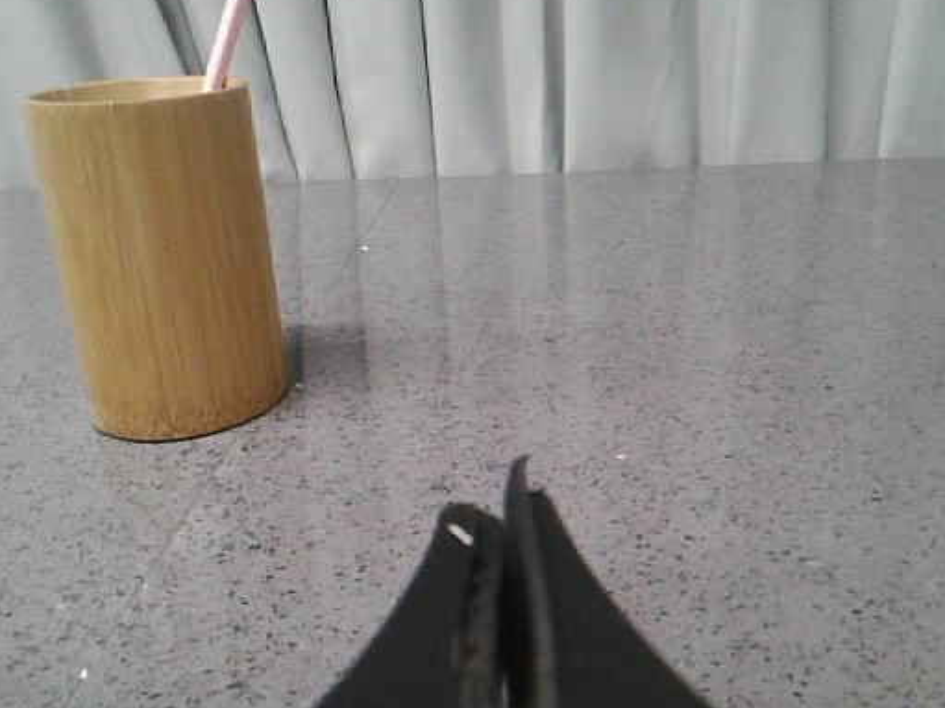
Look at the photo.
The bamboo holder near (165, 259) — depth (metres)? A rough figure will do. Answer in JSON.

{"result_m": 0.33}

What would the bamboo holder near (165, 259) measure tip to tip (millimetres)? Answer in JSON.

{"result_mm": 150}

